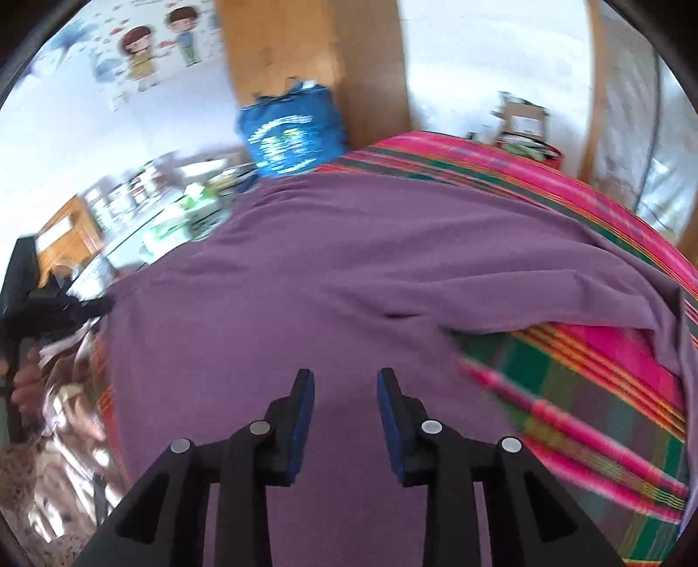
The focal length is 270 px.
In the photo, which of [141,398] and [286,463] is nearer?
[286,463]

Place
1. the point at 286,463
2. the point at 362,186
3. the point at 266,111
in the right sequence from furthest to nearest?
the point at 266,111
the point at 362,186
the point at 286,463

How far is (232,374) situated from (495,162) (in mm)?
484

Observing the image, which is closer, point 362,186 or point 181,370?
point 181,370

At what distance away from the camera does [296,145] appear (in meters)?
0.63

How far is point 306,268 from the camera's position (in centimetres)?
21.6

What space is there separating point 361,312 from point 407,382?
0.06 metres

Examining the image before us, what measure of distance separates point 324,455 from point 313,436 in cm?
1.2

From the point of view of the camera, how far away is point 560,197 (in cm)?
28.1

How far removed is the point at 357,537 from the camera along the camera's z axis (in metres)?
0.10

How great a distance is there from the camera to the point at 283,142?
0.62 meters

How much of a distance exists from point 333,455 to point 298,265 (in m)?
0.15

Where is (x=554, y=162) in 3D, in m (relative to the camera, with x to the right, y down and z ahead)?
(0.820, -0.565, 0.703)

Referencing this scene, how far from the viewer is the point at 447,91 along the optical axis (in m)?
0.95

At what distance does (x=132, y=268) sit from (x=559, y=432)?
1.23 metres

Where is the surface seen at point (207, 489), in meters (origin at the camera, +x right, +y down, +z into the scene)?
(-0.043, 0.056, 0.060)

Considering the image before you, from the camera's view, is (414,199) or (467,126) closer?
(414,199)

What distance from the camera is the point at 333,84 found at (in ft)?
2.55

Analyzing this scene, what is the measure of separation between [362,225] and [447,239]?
0.08 meters

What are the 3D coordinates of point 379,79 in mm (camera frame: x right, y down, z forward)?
(149, -1026, 883)

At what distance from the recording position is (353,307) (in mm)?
180

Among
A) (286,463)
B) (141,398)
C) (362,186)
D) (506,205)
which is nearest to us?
(286,463)

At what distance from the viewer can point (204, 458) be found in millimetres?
65
